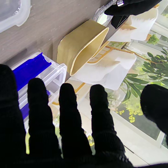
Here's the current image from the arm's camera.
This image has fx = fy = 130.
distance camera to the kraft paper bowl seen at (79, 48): 0.30 metres
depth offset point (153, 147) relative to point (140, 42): -0.38 metres
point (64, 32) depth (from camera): 0.29 metres
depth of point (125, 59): 0.75 metres
